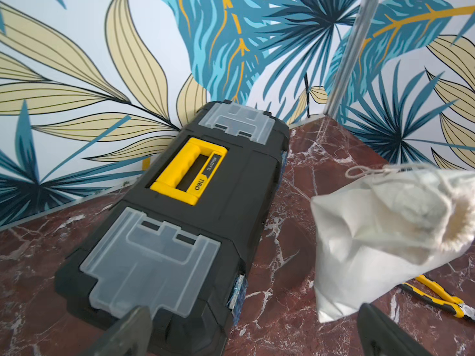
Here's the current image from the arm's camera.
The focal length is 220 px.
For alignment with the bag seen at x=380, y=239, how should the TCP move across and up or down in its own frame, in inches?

Move 4.4 in right and 1.4 in down.

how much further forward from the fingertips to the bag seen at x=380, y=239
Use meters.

0.091 m more.

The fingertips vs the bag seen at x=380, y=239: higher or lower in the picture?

In the picture, the fingertips appear lower than the bag seen at x=380, y=239.

